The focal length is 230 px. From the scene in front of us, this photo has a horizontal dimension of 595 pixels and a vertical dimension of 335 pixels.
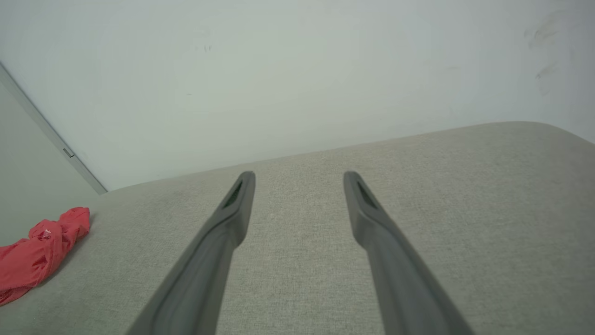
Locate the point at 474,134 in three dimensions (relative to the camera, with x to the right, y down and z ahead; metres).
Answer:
(0.310, -0.054, 0.386)

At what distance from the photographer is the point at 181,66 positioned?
57.8 centimetres

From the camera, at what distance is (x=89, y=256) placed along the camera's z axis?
362 mm

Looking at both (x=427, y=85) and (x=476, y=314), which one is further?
(x=427, y=85)

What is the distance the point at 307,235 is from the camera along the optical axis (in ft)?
0.913

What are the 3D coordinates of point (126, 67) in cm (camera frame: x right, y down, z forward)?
(-45.8, -26.2, 59.6)

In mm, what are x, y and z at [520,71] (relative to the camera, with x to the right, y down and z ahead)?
(506, -210, 487)

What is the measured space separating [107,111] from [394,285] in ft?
2.888

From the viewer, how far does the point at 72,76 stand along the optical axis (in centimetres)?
62.6

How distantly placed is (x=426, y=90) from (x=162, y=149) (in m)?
0.773

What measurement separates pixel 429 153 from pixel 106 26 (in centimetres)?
79.1

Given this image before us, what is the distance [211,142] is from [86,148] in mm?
484

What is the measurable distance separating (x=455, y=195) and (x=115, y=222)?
58.1 centimetres

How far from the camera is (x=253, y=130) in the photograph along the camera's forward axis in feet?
2.113

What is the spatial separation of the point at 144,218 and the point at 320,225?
336 mm

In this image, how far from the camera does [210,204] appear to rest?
0.393 m

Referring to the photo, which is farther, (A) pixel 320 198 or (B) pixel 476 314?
(A) pixel 320 198

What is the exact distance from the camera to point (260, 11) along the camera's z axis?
0.493m

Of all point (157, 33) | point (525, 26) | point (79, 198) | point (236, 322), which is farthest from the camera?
point (79, 198)

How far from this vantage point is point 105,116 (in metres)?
0.683

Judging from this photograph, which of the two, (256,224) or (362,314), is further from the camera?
(256,224)

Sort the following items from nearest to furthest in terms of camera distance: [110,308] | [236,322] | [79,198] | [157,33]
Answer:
[236,322]
[110,308]
[157,33]
[79,198]

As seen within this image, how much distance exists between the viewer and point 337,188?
13.36 inches
